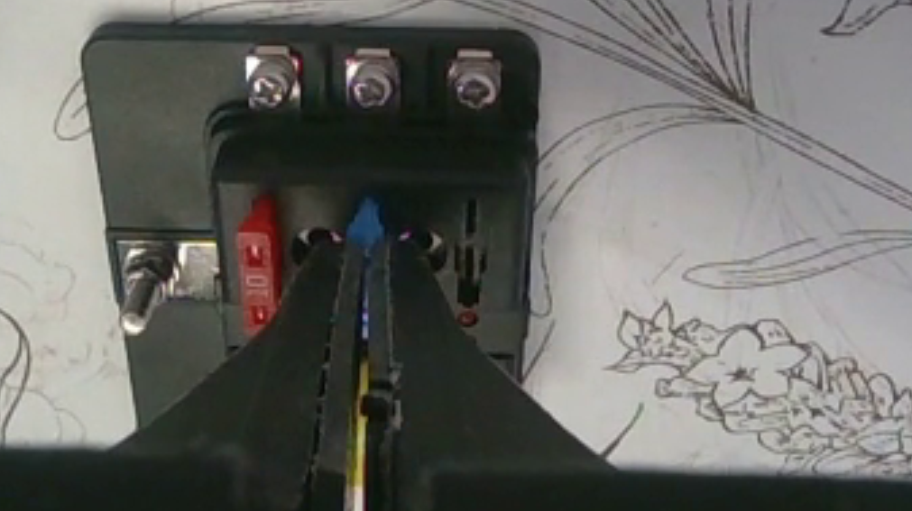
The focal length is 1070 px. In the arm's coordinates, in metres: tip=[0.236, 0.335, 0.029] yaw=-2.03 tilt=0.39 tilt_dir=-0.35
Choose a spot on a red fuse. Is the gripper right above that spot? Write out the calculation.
Red fuse: pixel (263, 260)
Going straight down, the gripper lands at: (341, 229)
Offset right in the image ≈ -0.010 m
Offset up in the image ≈ -0.002 m
Image right, in the arm's axes = (cos(yaw), sin(yaw)) = (cos(-2.03), sin(-2.03)) = (-0.443, -0.896)
Image up, in the arm's axes = (-sin(yaw), cos(yaw)) = (0.896, -0.443)
Move = offset right * image right + offset up * image up = -0.010 * (-0.443, -0.896) + (-0.002) * (0.896, -0.443) = (0.003, 0.010) m
Target = tip + move = (0.236, 0.335) + (0.003, 0.010) = (0.239, 0.345) m
Length of the move = sqrt(0.003^2 + 0.010^2) = 0.010 m
Lined up (within 0.02 m)? 0.010 < 0.02, so yes
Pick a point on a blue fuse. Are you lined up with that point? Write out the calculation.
Blue fuse: pixel (363, 220)
Going straight down, the gripper lands at: (341, 229)
Offset right in the image ≈ 0.004 m
Offset up in the image ≈ 0.003 m
Image right, in the arm's axes = (cos(yaw), sin(yaw)) = (cos(-2.03), sin(-2.03)) = (-0.443, -0.896)
Image up, in the arm's axes = (-sin(yaw), cos(yaw)) = (0.896, -0.443)
Move = offset right * image right + offset up * image up = 0.004 * (-0.443, -0.896) + 0.003 * (0.896, -0.443) = (0.001, -0.005) m
Target = tip + move = (0.236, 0.335) + (0.001, -0.005) = (0.237, 0.330) m
Length of the move = sqrt(0.001^2 + (-0.005)^2) = 0.005 m
Lined up (within 0.02 m)? 0.005 < 0.02, so yes
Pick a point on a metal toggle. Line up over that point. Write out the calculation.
Metal toggle: pixel (144, 282)
Going straight down, the gripper lands at: (341, 229)
Offset right in the image ≈ -0.035 m
Offset up in the image ≈ -0.020 m
Image right, in the arm's axes = (cos(yaw), sin(yaw)) = (cos(-2.03), sin(-2.03)) = (-0.443, -0.896)
Image up, in the arm's axes = (-sin(yaw), cos(yaw)) = (0.896, -0.443)
Move = offset right * image right + offset up * image up = -0.035 * (-0.443, -0.896) + (-0.020) * (0.896, -0.443) = (-0.002, 0.040) m
Target = tip + move = (0.236, 0.335) + (-0.002, 0.040) = (0.234, 0.375) m
Length of the move = sqrt((-0.002)^2 + 0.040^2) = 0.040 m
Lined up before the move (within 0.02 m)? 0.040 >= 0.02, so no
